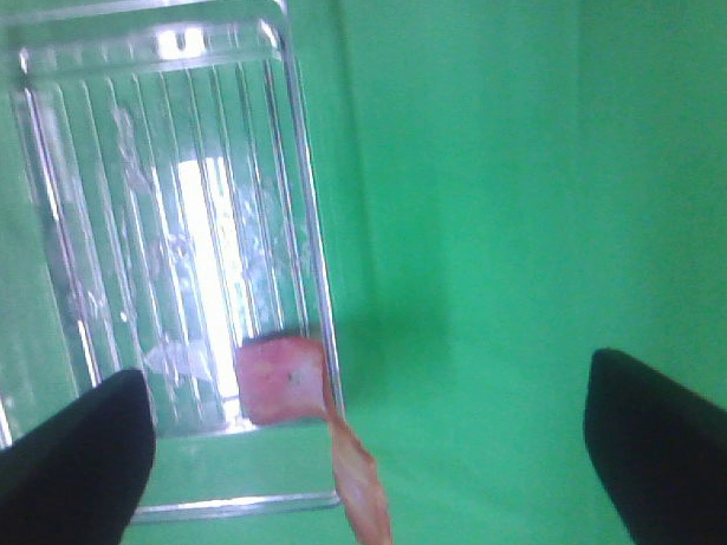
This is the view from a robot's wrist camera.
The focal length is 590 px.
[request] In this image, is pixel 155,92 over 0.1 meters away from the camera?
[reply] yes
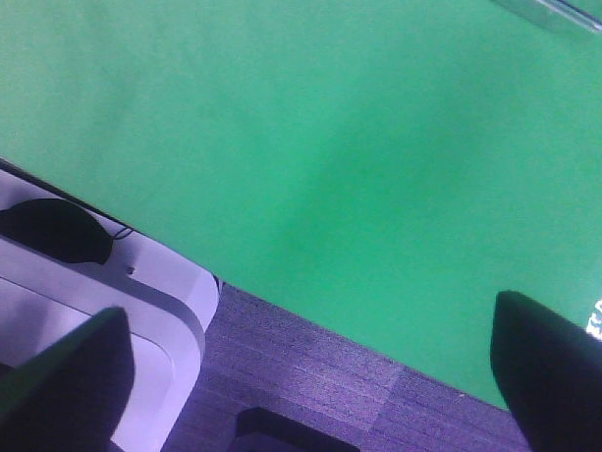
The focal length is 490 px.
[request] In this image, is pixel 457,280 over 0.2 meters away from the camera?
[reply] yes
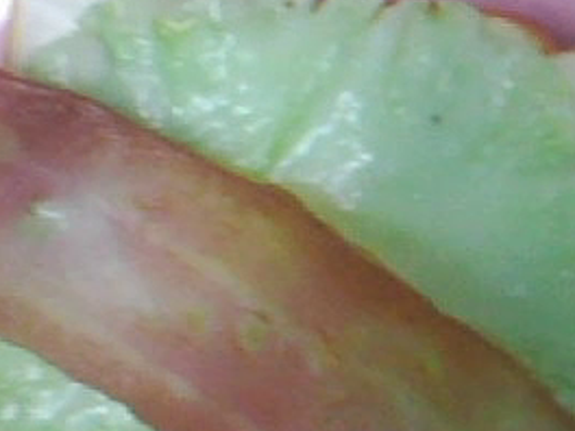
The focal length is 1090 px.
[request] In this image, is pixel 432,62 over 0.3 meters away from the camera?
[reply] no
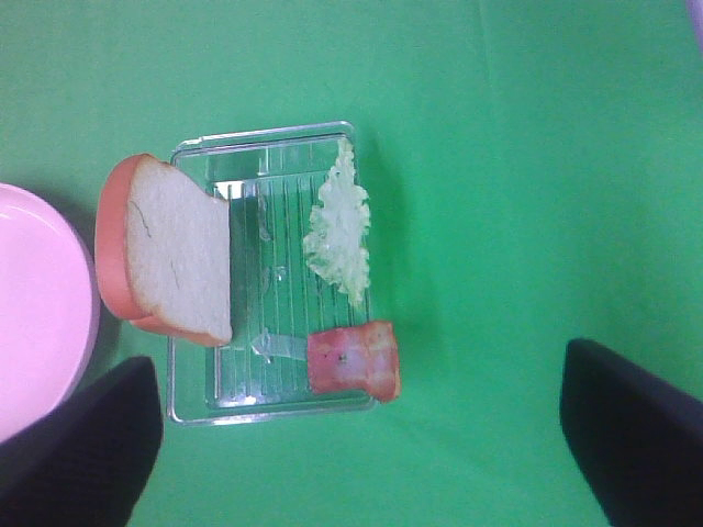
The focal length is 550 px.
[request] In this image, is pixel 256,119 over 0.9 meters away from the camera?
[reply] no
